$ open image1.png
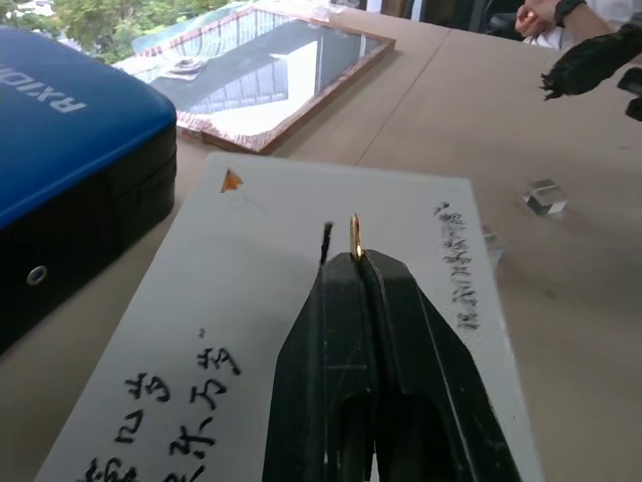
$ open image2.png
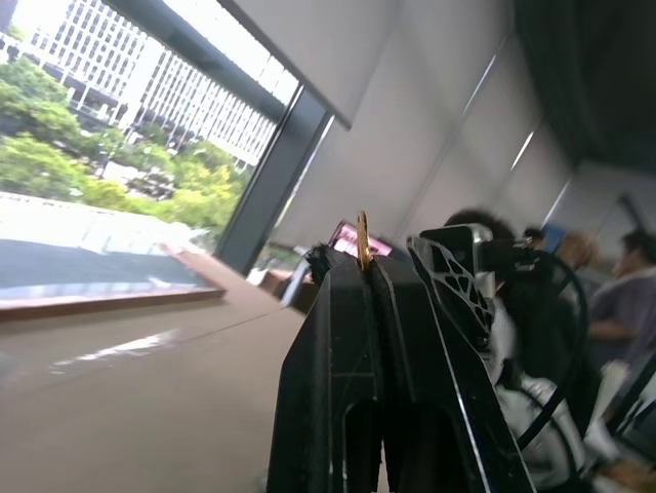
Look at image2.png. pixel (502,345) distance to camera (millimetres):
226
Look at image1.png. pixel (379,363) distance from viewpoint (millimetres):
62
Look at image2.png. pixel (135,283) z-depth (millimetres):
511
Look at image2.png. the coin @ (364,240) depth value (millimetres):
97
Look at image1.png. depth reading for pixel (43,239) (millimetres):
194
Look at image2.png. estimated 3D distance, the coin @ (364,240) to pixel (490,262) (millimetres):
167
